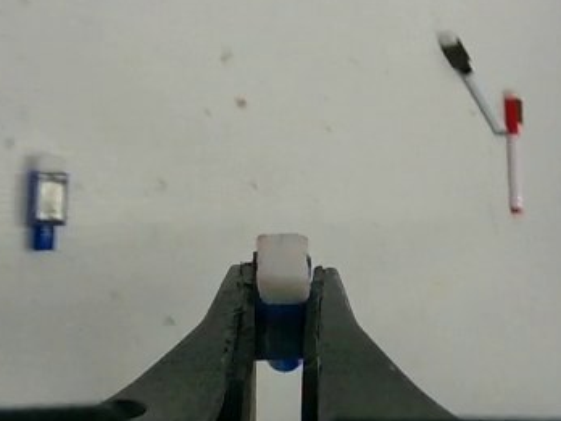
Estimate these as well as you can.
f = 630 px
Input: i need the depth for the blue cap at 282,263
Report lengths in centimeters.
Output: The depth is 12.1 centimeters.
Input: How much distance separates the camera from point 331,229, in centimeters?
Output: That's 39.9 centimeters.
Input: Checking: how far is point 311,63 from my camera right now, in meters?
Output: About 0.395 meters.
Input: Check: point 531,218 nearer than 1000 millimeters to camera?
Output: Yes.
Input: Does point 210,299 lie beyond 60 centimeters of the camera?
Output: No.
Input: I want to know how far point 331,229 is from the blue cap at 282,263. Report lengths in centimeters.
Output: Somewhere around 28.0 centimeters.
